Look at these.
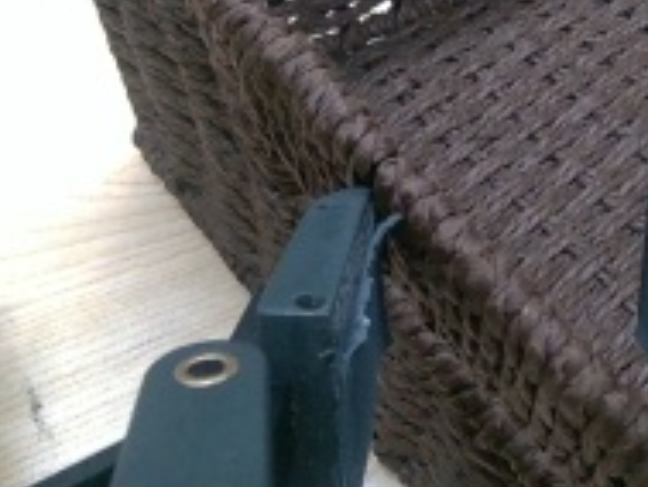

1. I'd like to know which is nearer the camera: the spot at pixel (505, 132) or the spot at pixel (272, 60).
The spot at pixel (272, 60) is closer.
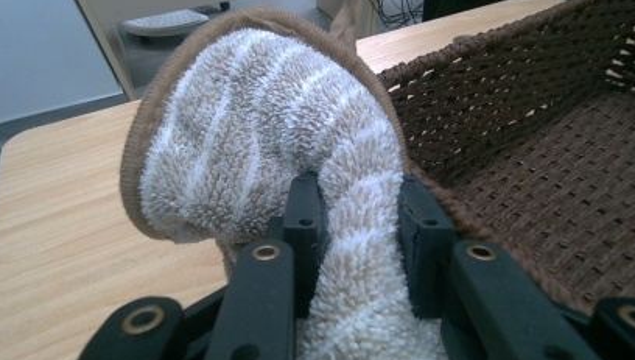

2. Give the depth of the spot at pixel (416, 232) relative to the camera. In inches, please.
Roughly 3.0 in.
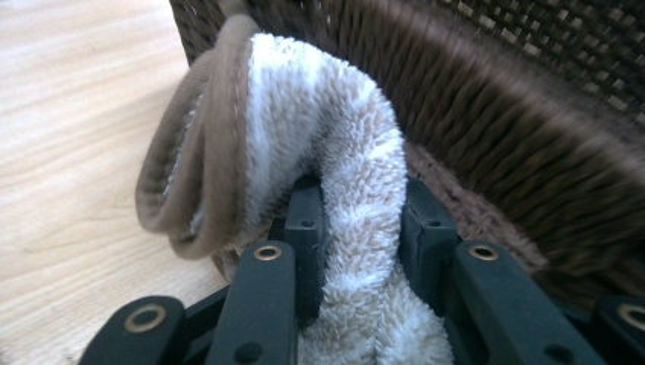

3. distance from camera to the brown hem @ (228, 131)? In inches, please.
About 3.3 in.
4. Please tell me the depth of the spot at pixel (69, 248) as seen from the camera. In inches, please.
Looks like 6.2 in.
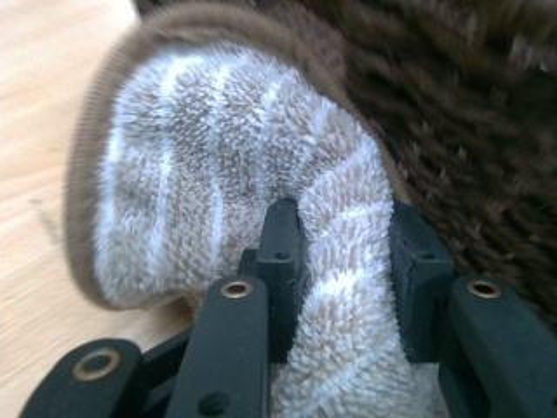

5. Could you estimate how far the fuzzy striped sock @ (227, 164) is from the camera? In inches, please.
About 3.9 in from the camera.
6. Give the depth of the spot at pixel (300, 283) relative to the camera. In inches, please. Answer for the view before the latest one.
I'd estimate 3.0 in.
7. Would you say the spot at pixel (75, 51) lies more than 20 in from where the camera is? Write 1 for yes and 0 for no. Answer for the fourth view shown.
0
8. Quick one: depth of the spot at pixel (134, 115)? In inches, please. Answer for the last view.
About 3.9 in.
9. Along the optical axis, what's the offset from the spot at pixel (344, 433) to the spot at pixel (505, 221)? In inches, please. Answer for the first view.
The spot at pixel (505, 221) is 6.2 in farther back.
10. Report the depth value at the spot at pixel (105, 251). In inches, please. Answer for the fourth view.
Close to 4.0 in.
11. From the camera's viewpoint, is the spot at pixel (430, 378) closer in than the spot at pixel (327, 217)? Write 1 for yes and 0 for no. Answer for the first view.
0
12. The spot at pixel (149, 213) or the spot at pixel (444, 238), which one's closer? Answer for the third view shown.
The spot at pixel (444, 238) is closer.
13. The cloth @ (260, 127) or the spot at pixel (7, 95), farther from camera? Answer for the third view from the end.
The spot at pixel (7, 95) sits farther back.
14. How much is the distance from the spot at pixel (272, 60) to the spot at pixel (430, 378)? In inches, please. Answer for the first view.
About 2.2 in.
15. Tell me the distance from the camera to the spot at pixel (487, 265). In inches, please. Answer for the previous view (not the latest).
Estimated at 2.6 in.
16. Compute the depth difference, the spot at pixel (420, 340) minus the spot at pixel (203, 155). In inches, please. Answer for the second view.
Approximately -0.9 in.
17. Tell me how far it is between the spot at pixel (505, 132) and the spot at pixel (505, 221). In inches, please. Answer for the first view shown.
They're about 1.5 in apart.
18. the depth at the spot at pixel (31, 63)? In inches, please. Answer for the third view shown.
Roughly 8.9 in.
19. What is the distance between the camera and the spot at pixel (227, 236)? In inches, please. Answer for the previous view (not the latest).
3.8 in.
